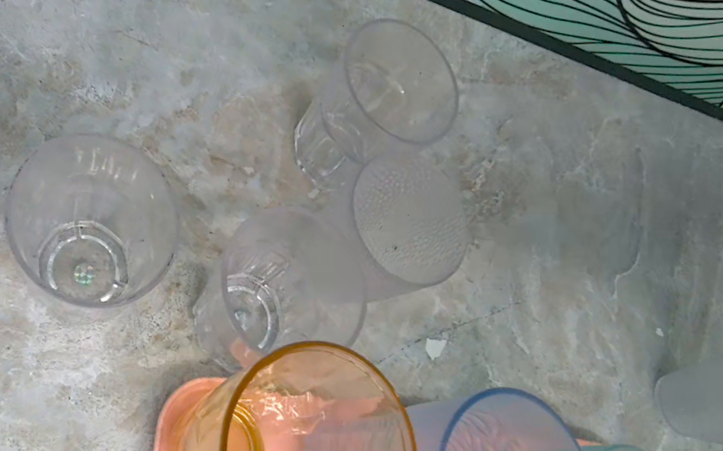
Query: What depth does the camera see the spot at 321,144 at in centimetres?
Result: Estimated at 39.5 centimeters.
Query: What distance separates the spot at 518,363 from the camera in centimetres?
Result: It's roughly 46.5 centimeters from the lens.
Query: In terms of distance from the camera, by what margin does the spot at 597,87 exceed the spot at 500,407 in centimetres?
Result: Close to 39.0 centimeters.
